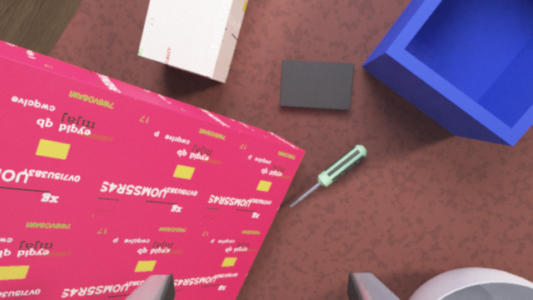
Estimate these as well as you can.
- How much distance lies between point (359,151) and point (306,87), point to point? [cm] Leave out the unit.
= 6.9
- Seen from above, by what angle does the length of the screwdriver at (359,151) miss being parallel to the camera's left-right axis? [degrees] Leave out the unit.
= 40
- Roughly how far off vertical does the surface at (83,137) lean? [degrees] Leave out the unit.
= 46
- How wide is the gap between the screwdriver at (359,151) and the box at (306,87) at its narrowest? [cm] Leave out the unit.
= 3.0
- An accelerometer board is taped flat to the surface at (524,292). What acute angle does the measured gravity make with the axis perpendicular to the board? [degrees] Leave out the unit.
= 54
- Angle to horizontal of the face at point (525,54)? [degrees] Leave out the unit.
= 90
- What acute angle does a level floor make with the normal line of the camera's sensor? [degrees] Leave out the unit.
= 81
